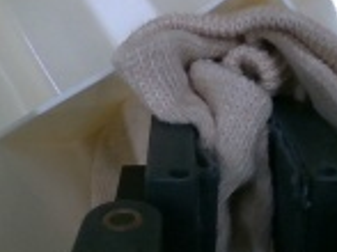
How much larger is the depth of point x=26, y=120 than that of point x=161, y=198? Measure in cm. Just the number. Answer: 4.0
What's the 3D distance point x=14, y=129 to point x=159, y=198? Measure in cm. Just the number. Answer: 5.4
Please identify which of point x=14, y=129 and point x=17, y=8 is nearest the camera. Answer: point x=14, y=129
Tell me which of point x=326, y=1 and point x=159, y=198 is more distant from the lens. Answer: point x=326, y=1
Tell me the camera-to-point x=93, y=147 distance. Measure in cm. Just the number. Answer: 13.8
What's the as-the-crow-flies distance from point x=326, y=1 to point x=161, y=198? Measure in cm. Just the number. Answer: 9.8
